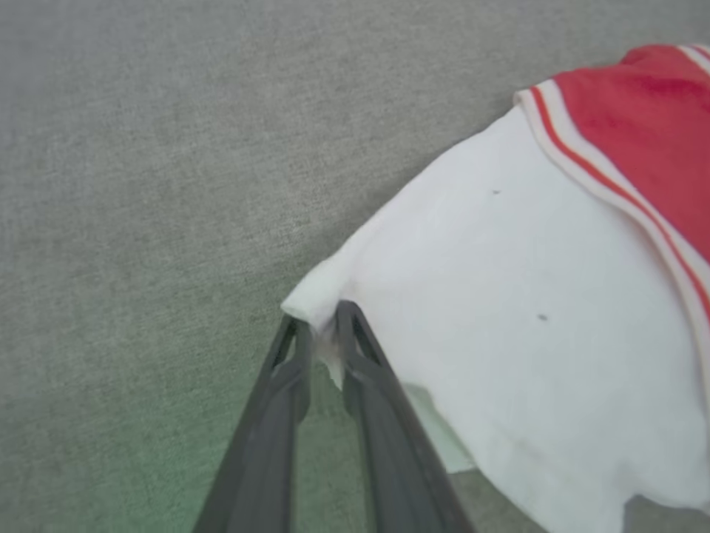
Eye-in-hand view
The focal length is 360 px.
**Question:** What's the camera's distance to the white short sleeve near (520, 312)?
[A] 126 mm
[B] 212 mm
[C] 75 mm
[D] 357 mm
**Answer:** [A]

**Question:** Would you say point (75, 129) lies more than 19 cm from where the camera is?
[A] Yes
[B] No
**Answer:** [B]

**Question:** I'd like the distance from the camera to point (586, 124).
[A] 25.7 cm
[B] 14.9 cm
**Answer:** [B]

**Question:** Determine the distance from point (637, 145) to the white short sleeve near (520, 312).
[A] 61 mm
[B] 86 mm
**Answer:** [B]

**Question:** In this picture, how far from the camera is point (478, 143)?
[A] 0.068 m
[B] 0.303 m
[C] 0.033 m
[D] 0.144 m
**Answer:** [D]

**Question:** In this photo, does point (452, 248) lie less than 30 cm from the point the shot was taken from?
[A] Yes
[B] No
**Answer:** [A]

